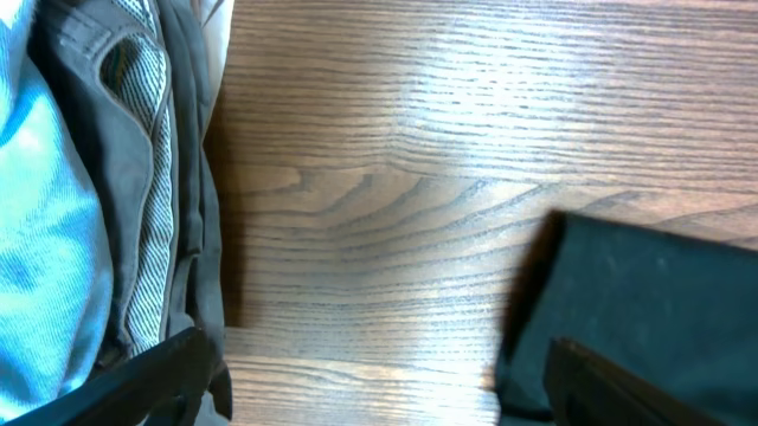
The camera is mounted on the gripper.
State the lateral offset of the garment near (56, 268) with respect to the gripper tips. 11.2 centimetres left
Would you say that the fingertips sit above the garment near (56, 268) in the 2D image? no
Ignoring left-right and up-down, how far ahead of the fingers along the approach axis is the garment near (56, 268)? 3.9 centimetres
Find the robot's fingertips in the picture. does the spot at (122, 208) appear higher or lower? higher
